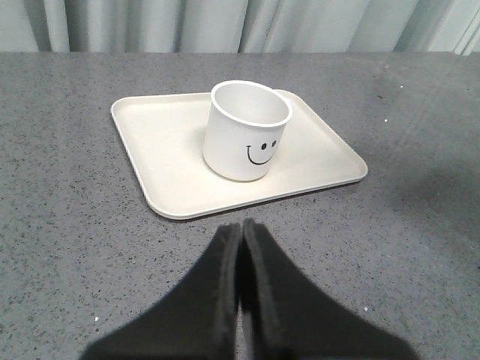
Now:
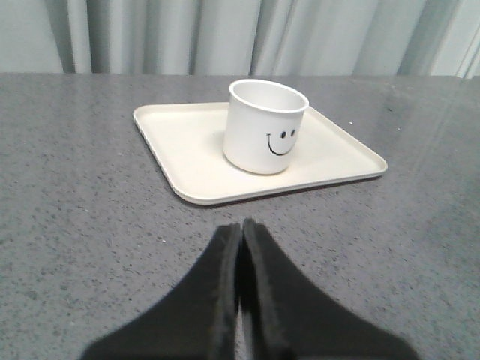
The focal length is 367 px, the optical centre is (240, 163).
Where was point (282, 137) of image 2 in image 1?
[262, 148]
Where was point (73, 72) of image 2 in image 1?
[48, 51]
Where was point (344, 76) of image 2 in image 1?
[338, 52]
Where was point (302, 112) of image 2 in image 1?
[284, 124]
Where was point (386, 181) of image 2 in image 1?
[365, 186]
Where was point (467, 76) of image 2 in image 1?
[465, 53]
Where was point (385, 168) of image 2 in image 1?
[366, 173]
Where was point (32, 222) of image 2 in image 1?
[2, 242]
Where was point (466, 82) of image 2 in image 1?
[462, 60]
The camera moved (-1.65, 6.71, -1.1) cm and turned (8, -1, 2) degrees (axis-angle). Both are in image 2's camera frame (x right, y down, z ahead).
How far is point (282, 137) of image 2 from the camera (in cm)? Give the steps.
Match in image 1: (262, 148)
Lens distortion: small
Corrected for the turn = (262, 148) rotated by (-8, 1, -2) degrees = (269, 198)
Parallax in y = 198 − 137 = 61 px
Pixels from centre = 198 − 163 = 35 px
Depth = (focal length × move down − pixels from centre × move ahead) / parallax = (367 × 6.71 − 35 × (-1.1)) / 61 = (2462.57 − (-38.5)) / 61 = 2501.07 / 61 = 41.0 cm
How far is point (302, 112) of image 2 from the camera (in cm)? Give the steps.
Match in image 1: (284, 124)
Lens distortion: small
Corrected for the turn = (284, 124) rotated by (-8, 1, -2) degrees = (290, 174)
Parallax in y = 174 − 112 = 62 px
Pixels from centre = 174 − 163 = 11 px
Depth = (focal length × move down − pixels from centre × move ahead) / parallax = (367 × 6.71 − 11 × (-1.1)) / 62 = (2462.57 − (-12.1)) / 62 = 2474.67 / 62 = 39.9 cm
